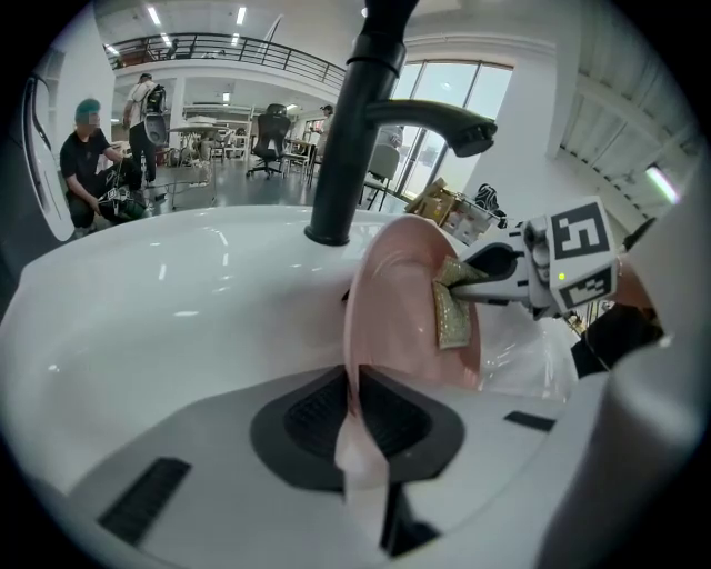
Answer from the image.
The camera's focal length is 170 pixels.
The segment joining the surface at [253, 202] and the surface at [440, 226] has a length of 10.2 feet.
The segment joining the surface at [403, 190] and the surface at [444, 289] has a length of 16.4 feet.
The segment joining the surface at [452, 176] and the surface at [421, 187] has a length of 2.8 feet.
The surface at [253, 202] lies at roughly 4.6 feet from the camera.
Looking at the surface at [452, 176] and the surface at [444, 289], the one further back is the surface at [452, 176].
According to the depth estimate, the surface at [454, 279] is 0.6 feet from the camera.
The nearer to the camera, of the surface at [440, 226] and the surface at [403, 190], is the surface at [440, 226].
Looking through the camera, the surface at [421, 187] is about 12.6 feet away.
